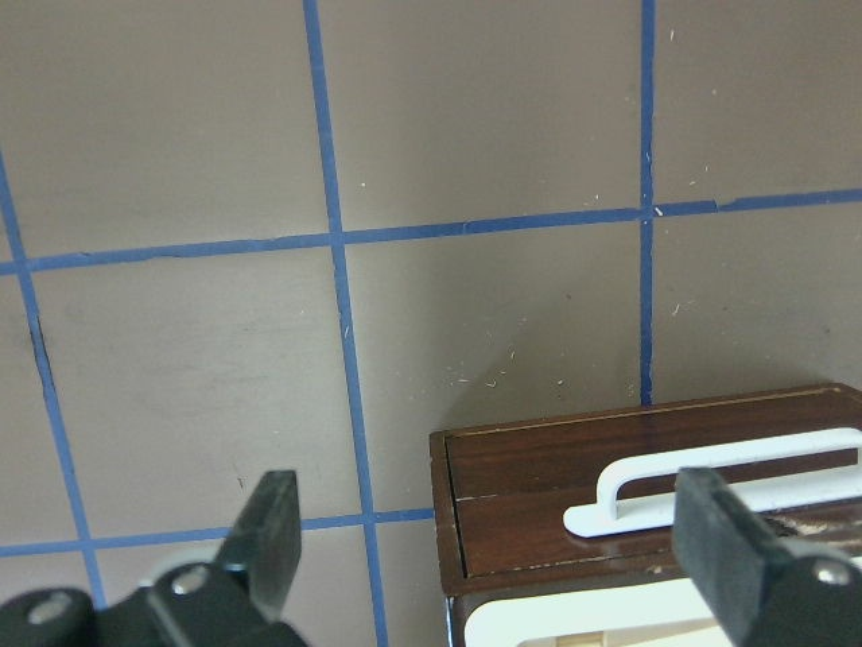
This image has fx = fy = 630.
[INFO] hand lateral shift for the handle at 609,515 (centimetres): 7.8 to the right
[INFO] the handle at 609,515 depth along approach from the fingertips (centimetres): 17.3
